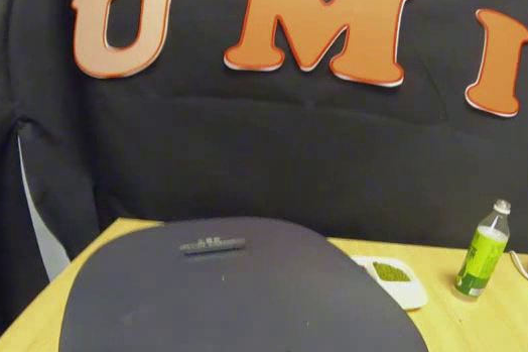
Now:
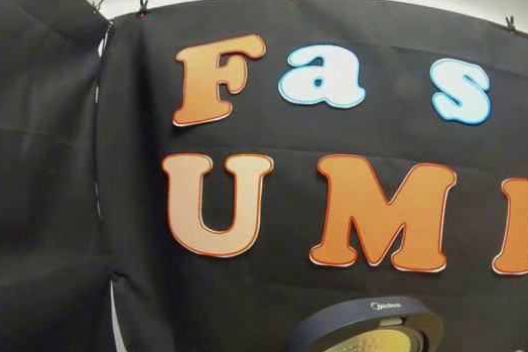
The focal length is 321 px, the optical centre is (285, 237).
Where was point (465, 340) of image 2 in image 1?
[431, 186]
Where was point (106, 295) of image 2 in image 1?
[11, 146]
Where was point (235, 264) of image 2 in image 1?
[141, 82]
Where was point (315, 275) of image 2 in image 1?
[234, 83]
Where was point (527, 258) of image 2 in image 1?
[510, 100]
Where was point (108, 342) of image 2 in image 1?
[19, 204]
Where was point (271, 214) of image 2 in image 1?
[181, 21]
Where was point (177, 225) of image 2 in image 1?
[82, 54]
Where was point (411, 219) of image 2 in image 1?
[356, 22]
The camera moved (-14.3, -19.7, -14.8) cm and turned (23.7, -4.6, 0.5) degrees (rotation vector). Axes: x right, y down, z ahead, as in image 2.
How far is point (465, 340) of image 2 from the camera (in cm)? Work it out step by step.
Match in image 1: (431, 186)
Lens distortion: too large to triangulate
Depth ≈ 80.8 cm
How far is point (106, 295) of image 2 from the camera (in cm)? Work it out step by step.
Match in image 1: (11, 146)
Lens distortion: too large to triangulate
Depth ≈ 92.8 cm
